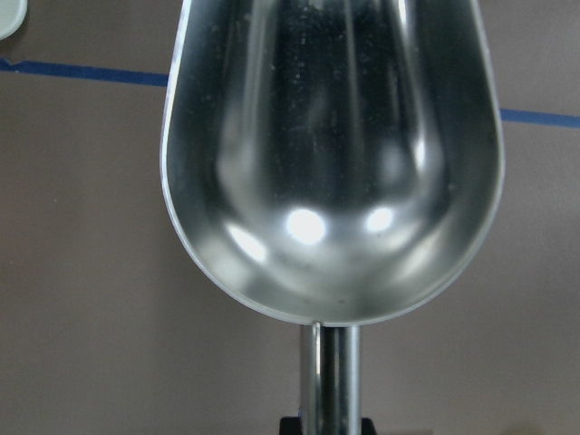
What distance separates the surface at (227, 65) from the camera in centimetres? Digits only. 14.3
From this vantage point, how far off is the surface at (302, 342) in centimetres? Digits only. 12.4
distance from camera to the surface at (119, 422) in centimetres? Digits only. 39.8
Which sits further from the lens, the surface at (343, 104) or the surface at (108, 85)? surface at (108, 85)
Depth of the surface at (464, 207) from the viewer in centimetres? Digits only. 13.2
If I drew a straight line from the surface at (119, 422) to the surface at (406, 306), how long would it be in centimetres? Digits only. 37.6
